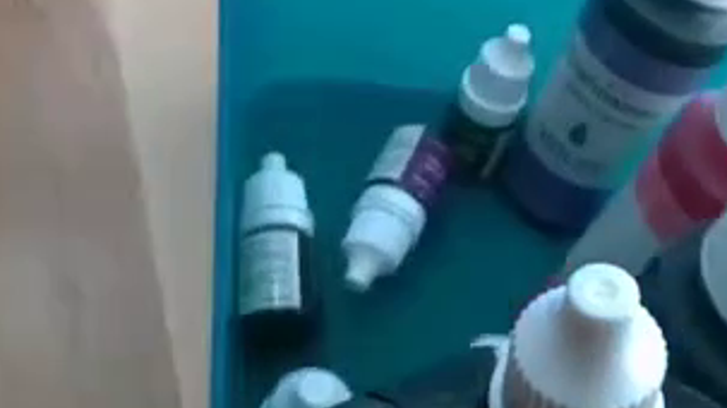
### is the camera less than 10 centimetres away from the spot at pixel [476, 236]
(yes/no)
no

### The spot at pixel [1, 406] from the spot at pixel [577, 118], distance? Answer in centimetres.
About 14.0 centimetres.

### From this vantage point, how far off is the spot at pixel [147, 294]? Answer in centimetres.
Maybe 18.7 centimetres.

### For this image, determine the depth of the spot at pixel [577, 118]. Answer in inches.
7.3 inches.

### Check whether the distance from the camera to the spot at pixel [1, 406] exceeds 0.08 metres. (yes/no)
yes

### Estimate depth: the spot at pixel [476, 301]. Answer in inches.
Roughly 7.9 inches.

